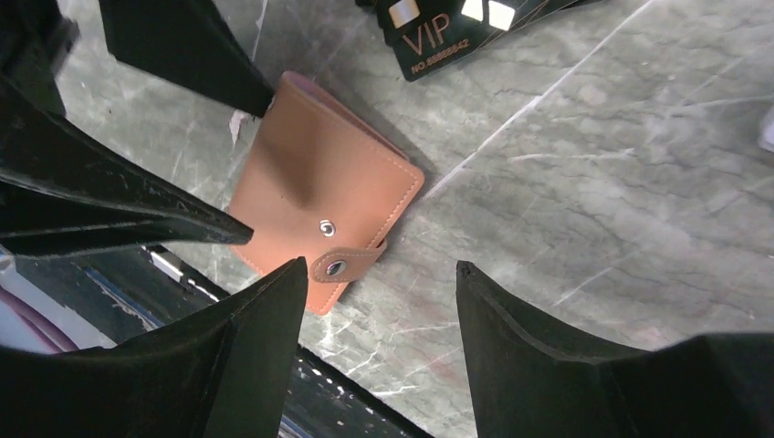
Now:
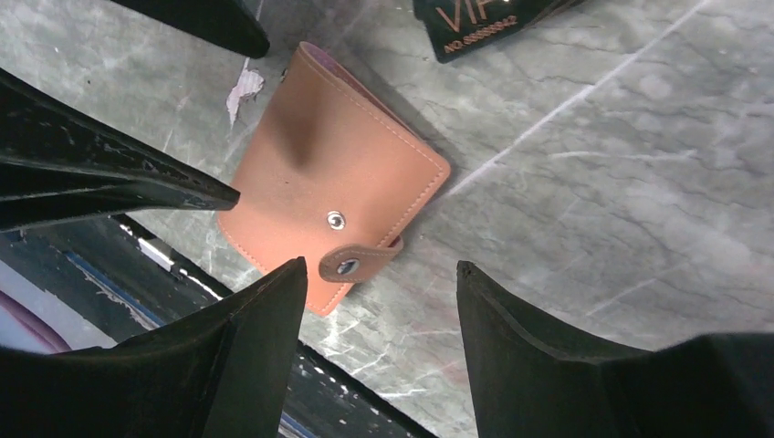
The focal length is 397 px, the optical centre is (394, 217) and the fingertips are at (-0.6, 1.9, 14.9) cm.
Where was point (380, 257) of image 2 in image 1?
[364, 257]
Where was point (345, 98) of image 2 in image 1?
[327, 119]
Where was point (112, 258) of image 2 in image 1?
[127, 272]
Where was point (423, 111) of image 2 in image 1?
[398, 125]
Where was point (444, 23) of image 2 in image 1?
[409, 48]
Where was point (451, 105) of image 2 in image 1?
[421, 118]
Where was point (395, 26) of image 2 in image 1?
[371, 52]
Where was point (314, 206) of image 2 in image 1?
[307, 217]
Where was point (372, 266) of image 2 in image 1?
[359, 267]
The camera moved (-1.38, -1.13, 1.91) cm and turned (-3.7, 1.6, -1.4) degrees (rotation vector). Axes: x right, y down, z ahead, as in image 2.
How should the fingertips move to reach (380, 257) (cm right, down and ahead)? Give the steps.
Same point in image 1: (364, 257)
Lens distortion: small
With the camera's turn undone = (364, 257) rotated by (3.7, -1.6, 1.4) degrees = (352, 230)
Parallax in x = 352 - 380 = -28 px
Pixels from centre = 352 - 394 = -42 px
Depth = (focal length * move right - pixels from centre * move ahead) / parallax = (397 * (-1.38) - (-42) * 1.91) / (-28) = (-547.86 - (-80.22)) / (-28) = -467.64 / (-28) = 16.7 cm
Right of the camera = (x - centre x) * depth / focal length = (380 - 394) * 16.7 / 397 = -0.6 cm
Down from the camera = (y - centre y) * depth / focal length = (257 - 217) * 16.7 / 397 = 1.7 cm
From the fingertips = (right, down, depth) - fingertips = (-0.6, 1.7, 16.7) - (-0.6, 1.9, 14.9) = (0.0, -0.2, 1.8) cm
Between the fingers? maybe
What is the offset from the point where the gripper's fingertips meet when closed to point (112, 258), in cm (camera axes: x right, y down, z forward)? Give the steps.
Same point in image 1: (127, 272)
Lens distortion: small
With the camera's turn undone = (127, 272) rotated by (3.7, -1.6, 1.4) degrees = (111, 240)
Parallax in y = 240 - 258 = -18 px
Pixels from centre = 240 - 217 = 23 px
Depth = (focal length * move down - pixels from centre * move ahead) / parallax = (397 * (-1.13) - 23 * 1.91) / (-18) = (-448.61 - 43.93) / (-18) = -492.54 / (-18) = 27.4 cm
Right of the camera ~ -19.7 cm
Down from the camera ~ 2.9 cm
From the fingertips = (right, down, depth) - fingertips = (-19.7, 2.9, 27.4) - (-0.6, 1.9, 14.9) = (-19.1, 1.0, 12.5) cm
Between the fingers? no
